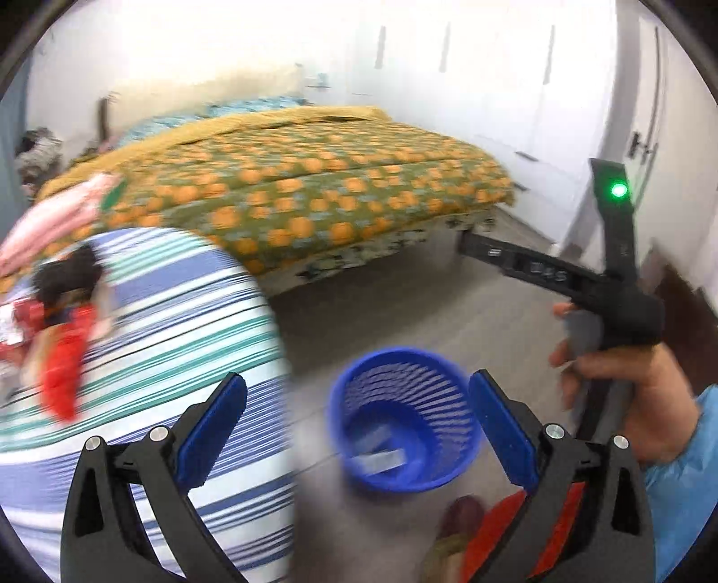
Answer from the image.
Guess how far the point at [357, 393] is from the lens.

50.6 cm

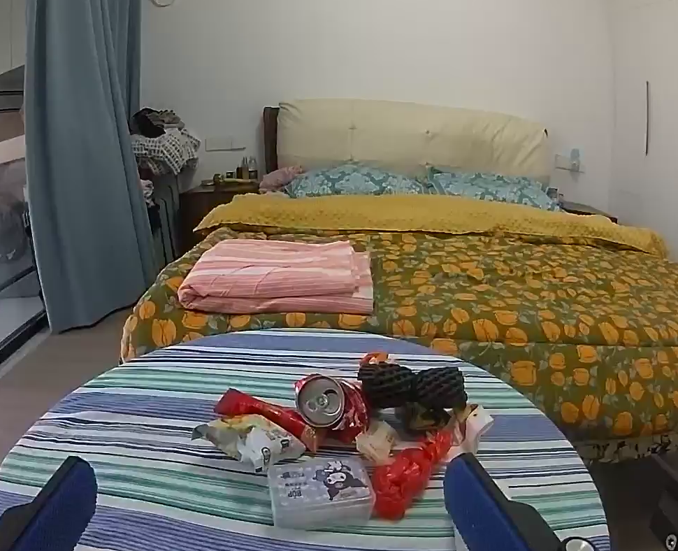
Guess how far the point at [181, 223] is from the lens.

243.2 cm

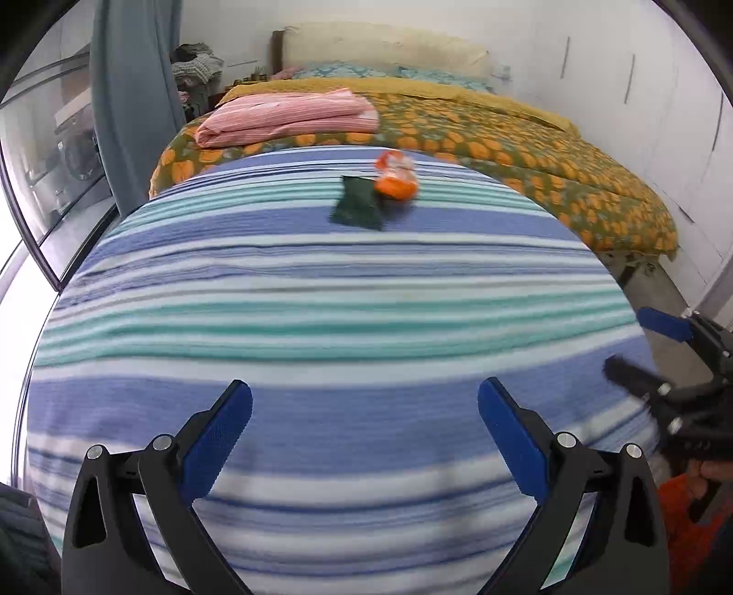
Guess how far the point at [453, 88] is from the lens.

97.3 cm

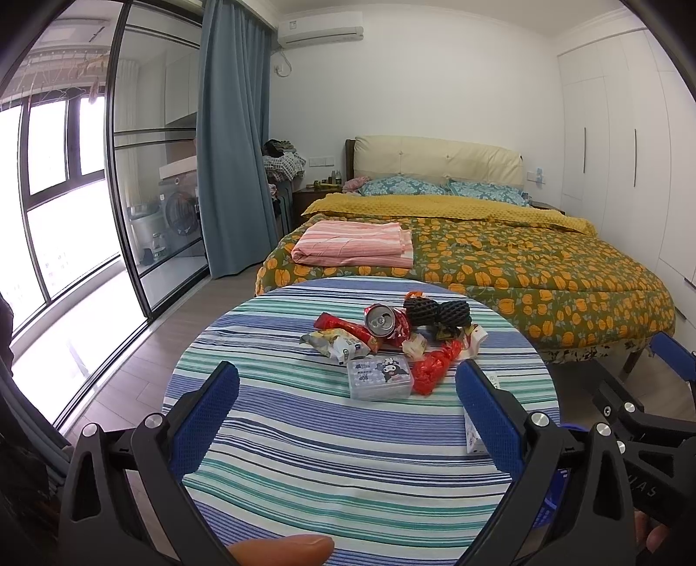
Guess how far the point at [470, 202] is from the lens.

133.3 cm

